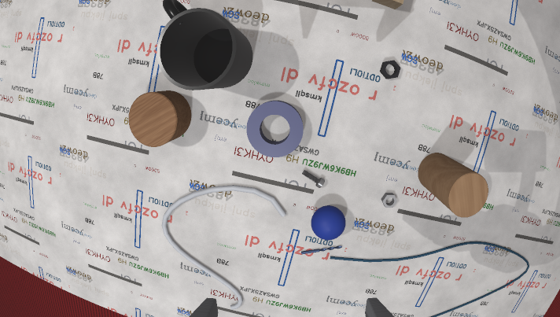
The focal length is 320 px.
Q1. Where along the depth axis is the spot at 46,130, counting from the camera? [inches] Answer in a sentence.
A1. The spot at 46,130 appears at a camera distance of 15 in.

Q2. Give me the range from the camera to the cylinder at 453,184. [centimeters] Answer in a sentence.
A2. Along the camera's viewing axis, the cylinder at 453,184 is 27 cm out.

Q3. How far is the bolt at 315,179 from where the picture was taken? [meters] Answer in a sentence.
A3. The z-distance from the camera to the bolt at 315,179 is 0.36 m.

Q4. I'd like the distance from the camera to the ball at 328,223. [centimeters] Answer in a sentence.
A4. The ball at 328,223 is at a depth of 34 cm.

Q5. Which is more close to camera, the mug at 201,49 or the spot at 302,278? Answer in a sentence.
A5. In the depth comparison of the mug at 201,49 and the spot at 302,278, the closer one is the mug at 201,49.

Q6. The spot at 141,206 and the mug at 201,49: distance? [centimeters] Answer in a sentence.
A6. The straight-line distance between the spot at 141,206 and the mug at 201,49 is 21 cm.

